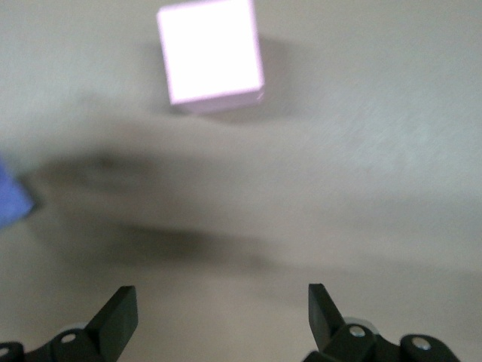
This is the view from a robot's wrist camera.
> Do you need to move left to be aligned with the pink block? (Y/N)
Y
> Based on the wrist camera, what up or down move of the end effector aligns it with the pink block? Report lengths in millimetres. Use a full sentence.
In the tool frame, the up-or-down offset from the tool line to the pink block is 146 millimeters up.
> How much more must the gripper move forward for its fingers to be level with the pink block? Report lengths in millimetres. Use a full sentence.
The forward distance from the fingertips along the tool axis to the pink block is 39 millimeters.
